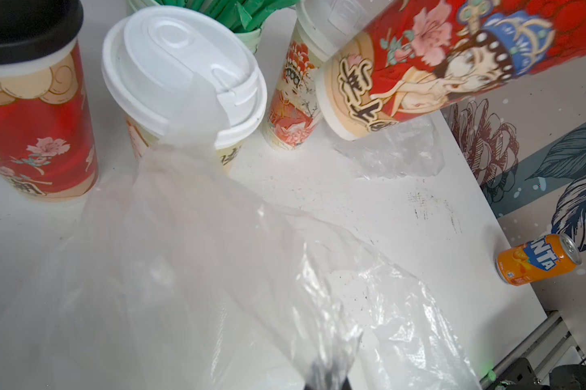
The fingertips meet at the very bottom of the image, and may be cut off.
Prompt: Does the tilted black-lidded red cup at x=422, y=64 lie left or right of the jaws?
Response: Right

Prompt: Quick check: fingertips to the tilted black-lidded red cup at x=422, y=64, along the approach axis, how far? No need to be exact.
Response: 0.11 m

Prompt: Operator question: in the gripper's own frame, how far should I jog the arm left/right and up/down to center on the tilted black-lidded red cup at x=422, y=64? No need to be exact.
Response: Right: 0.06 m; up: 0.09 m

